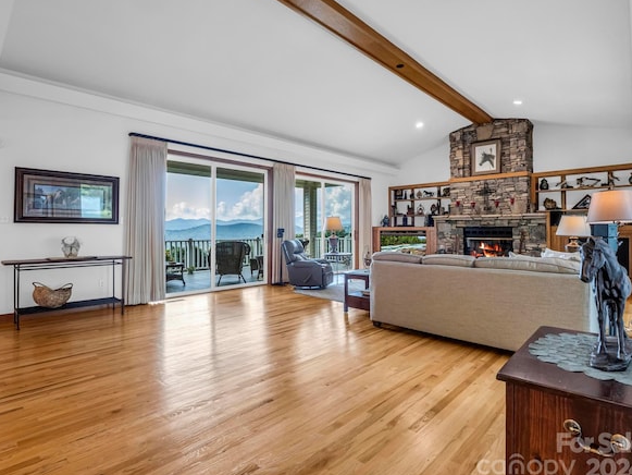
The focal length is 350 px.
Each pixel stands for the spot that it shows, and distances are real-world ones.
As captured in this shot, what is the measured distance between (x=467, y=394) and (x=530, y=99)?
5.89m

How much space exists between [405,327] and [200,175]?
4461 mm

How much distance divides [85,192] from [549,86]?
7.08 m

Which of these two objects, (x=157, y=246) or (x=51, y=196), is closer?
(x=51, y=196)

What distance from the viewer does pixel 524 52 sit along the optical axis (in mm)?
4479

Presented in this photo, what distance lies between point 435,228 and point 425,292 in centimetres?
581

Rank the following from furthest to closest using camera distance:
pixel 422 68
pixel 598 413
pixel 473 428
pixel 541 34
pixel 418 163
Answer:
pixel 418 163
pixel 422 68
pixel 541 34
pixel 473 428
pixel 598 413

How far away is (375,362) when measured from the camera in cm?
296

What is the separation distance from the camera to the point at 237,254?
6.70 meters

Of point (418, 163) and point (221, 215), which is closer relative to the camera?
point (221, 215)

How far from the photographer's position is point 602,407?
0.88 metres

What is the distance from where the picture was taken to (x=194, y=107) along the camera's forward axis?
5.52 m

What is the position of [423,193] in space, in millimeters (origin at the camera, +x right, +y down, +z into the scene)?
(2985, -1223, 9715)

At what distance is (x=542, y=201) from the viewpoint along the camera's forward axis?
769 cm

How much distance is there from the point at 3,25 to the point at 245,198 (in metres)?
4.59

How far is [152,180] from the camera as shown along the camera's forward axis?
5396 millimetres

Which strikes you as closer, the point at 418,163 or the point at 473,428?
the point at 473,428

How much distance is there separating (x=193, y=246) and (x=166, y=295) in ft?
3.43

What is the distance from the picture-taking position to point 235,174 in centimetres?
685

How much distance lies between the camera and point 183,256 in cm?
644

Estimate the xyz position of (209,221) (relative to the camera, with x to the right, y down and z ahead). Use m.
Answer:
(-1.93, -0.29, 6.43)

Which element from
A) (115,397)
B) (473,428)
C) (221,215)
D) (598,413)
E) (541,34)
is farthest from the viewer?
(221,215)

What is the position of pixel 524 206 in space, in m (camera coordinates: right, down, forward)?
(4.51, -0.67, 7.53)
